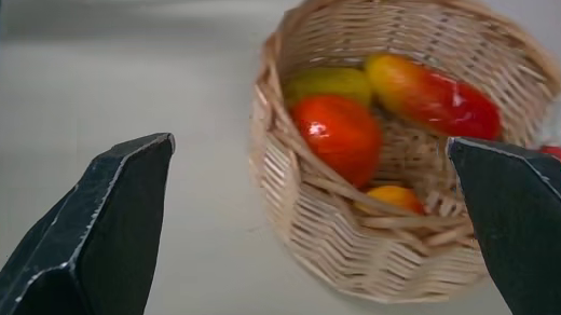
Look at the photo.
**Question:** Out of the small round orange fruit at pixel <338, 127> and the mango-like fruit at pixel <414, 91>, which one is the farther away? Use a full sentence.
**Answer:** Of the small round orange fruit at pixel <338, 127> and the mango-like fruit at pixel <414, 91>, the one farther from the camera is the mango-like fruit.

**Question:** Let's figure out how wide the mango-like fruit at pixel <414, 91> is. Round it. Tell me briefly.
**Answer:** Width-wise, the mango-like fruit at pixel <414, 91> comes in at 4cm.

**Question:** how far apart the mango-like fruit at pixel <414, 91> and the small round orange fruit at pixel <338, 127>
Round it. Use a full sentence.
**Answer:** A string stretched from the mango-like fruit at pixel <414, 91> to the small round orange fruit at pixel <338, 127> would measure 9cm.

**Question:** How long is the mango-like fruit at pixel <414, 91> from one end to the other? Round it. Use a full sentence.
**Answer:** The object referred to as the mango-like fruit at pixel <414, 91> is roughly 10cm long.

